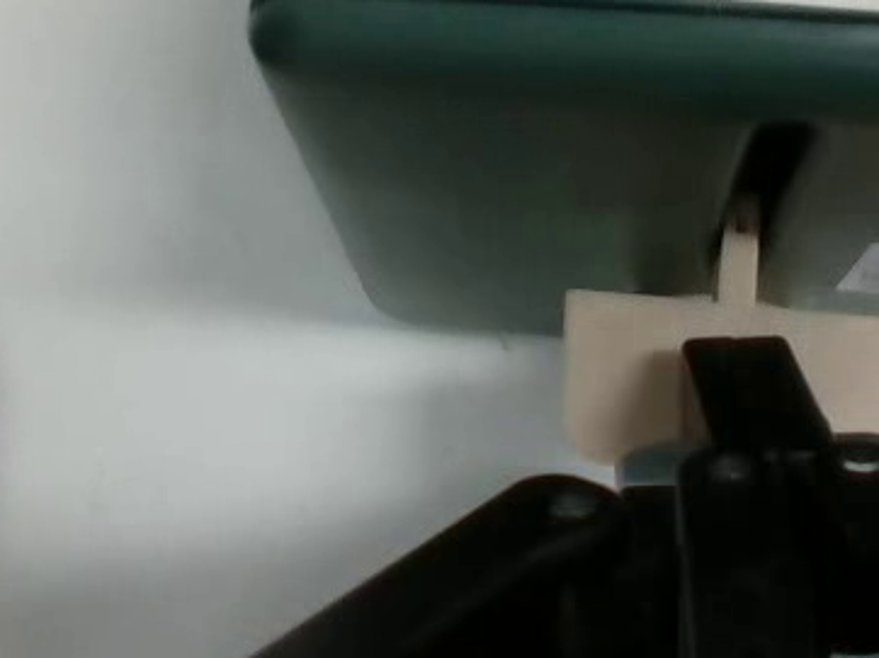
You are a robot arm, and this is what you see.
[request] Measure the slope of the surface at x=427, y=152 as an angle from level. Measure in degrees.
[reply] 88°.
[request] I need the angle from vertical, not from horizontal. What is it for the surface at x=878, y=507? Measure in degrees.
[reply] 28°.
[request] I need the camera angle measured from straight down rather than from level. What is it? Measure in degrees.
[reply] 15°.
